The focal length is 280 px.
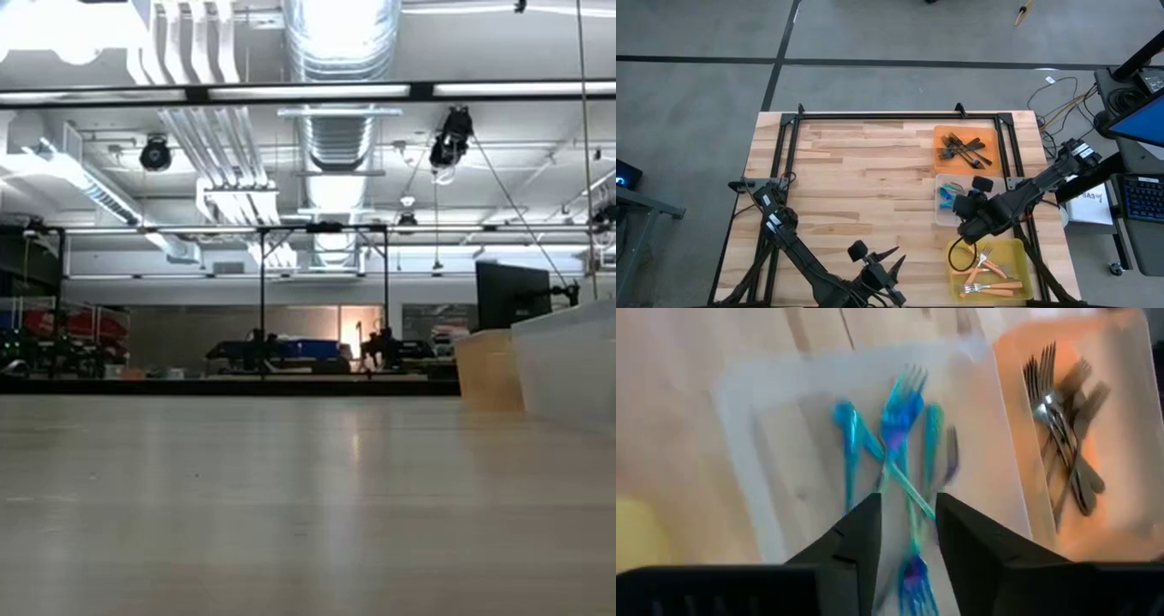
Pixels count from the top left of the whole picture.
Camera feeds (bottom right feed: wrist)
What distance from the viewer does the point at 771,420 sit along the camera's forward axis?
8.27 inches

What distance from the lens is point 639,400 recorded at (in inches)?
7.10

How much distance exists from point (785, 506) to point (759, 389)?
9.0 centimetres

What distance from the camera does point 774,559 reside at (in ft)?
0.684

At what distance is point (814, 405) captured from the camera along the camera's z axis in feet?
0.729

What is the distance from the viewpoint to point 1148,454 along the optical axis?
0.308 m

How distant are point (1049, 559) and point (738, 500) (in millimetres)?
201

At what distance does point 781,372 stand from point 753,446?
6.1 cm

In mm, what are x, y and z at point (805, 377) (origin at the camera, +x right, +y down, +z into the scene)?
(-66, -65, 220)

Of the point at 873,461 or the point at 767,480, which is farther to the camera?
the point at 873,461

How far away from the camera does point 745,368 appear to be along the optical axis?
204 millimetres

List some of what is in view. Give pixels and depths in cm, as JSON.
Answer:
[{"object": "blurred blue fork", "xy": [913, 564], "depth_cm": 24.1}]

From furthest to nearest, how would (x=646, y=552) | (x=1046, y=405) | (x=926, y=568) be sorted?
(x=1046, y=405), (x=926, y=568), (x=646, y=552)

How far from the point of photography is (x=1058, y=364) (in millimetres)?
317

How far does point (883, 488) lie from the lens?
0.238 m

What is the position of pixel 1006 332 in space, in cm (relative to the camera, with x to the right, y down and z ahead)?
(12.7, -13.7, 29.7)

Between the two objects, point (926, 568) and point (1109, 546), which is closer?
point (926, 568)

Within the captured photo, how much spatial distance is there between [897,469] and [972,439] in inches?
3.44
